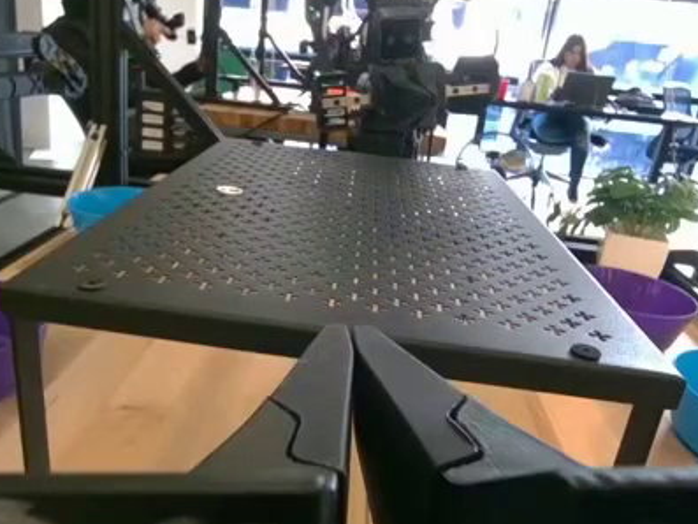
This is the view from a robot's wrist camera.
distance camera the black metal shelf at [312, 234]
Roughly is fine. Use a full sentence.
The picture puts the black metal shelf at [312, 234] at a depth of 28 cm.
How far back from the lens is the spot at pixel [449, 317]? Roughly is fine. Use a full sentence.
In this image, the depth of the spot at pixel [449, 317] is roughly 21 cm.
The spot at pixel [273, 20] is how far from the camera? Roughly is fine. Use a full sentence.
Measured from the camera, the spot at pixel [273, 20] is 396 cm away.
closer one? the spot at pixel [405, 459] / the spot at pixel [697, 157]
Use a full sentence.
Of the spot at pixel [405, 459] and the spot at pixel [697, 157], the shallower in depth is the spot at pixel [405, 459].
Tell me if the spot at pixel [79, 264] is nearer to the camera than 9 cm.
Nope
